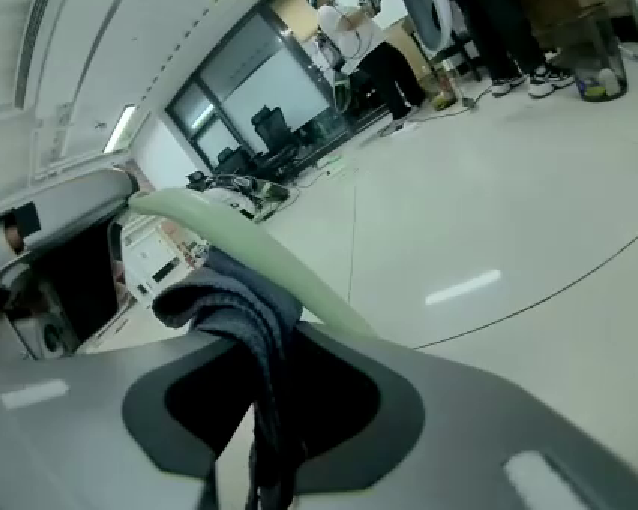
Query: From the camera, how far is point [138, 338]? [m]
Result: Close to 1.280 metres.
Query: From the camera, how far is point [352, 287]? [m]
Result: Close to 0.576 metres.
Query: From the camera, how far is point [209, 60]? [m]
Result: Close to 2.615 metres.
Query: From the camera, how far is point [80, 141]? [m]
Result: Close to 2.187 metres.
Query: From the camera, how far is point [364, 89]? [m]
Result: Close to 2.699 metres.
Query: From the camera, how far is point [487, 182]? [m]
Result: Close to 0.537 metres.
